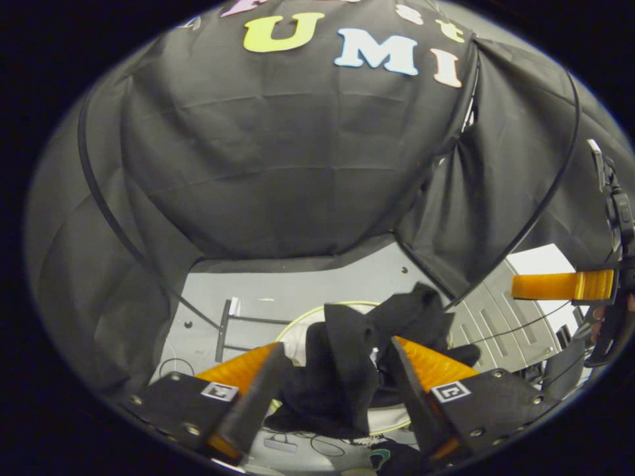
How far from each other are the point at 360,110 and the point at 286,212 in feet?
1.823

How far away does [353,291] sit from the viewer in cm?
98.7

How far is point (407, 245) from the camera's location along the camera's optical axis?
1121 millimetres

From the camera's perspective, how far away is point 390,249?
3.874 feet

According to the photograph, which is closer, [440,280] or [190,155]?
[190,155]

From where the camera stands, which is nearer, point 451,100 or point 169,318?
point 451,100

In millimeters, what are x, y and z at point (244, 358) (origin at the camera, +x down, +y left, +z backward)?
(77, 43, -96)

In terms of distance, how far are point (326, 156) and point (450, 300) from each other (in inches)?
40.37

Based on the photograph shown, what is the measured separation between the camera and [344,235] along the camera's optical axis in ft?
3.436

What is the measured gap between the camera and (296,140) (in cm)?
66.6

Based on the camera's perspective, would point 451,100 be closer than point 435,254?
Yes

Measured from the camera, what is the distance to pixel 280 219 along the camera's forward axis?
924mm

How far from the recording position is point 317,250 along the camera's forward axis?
3.627ft

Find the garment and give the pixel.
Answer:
[344, 357]

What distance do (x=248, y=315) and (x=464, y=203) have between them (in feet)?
3.962

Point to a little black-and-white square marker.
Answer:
(451, 391)

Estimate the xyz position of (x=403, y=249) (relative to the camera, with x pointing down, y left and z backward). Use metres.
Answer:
(0.078, -0.511, -1.177)

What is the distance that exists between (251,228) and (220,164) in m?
0.367

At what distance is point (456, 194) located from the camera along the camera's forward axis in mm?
851
